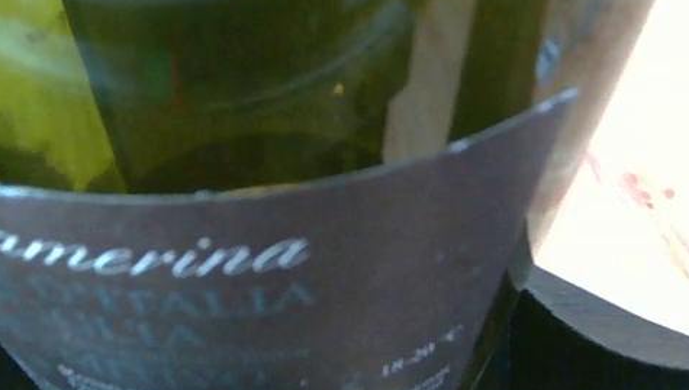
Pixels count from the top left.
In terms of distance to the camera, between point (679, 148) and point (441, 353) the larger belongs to point (679, 148).
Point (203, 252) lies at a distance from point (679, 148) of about 0.349m.
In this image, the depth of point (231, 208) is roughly 0.047m.
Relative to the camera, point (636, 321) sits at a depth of 0.089m.
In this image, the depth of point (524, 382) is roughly 0.094m.
